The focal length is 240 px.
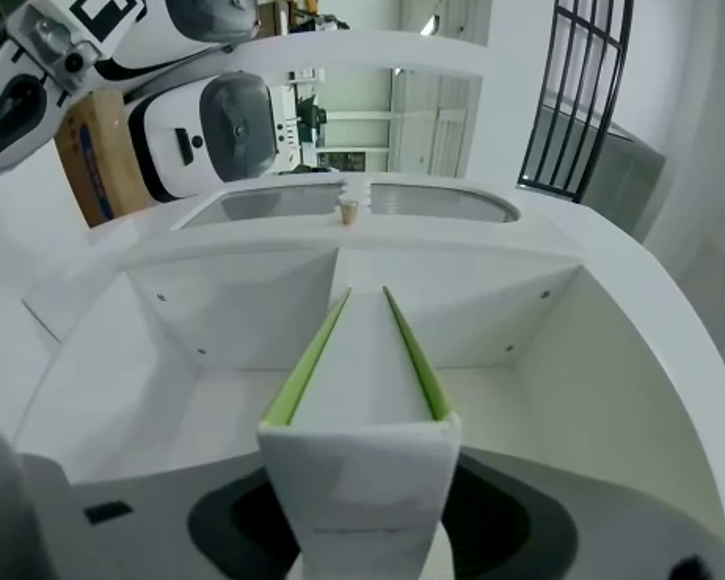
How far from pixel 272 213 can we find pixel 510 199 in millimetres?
399

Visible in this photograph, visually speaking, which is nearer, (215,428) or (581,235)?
(215,428)

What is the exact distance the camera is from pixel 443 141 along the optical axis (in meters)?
2.198

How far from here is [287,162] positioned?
393.2cm

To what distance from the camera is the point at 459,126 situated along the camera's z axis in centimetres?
176.4

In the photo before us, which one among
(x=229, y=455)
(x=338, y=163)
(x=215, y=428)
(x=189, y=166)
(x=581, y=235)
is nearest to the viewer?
(x=229, y=455)

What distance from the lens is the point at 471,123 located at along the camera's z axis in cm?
150.9

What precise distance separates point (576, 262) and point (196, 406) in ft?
2.088

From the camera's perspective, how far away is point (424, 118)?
9.116ft

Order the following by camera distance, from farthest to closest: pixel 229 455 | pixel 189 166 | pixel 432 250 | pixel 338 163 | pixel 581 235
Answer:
pixel 338 163 > pixel 581 235 > pixel 189 166 > pixel 229 455 > pixel 432 250

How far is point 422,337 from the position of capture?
34.1 cm

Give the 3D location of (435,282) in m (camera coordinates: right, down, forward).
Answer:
(0.087, -0.010, 0.278)

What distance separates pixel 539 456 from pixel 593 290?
0.258 m

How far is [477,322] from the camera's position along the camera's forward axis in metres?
0.320

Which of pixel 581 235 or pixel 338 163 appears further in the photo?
pixel 338 163

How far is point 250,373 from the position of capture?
395 millimetres

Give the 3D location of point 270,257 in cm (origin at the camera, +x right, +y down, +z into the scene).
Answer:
(-10.2, -3.7, 25.9)

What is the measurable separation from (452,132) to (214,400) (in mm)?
2518

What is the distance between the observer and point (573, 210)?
1444 millimetres

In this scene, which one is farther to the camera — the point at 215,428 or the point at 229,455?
the point at 215,428

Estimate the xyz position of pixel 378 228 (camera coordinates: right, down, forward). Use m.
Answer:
(0.018, -0.069, 0.261)

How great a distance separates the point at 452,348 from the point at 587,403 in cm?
21.3

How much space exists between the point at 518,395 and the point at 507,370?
53mm
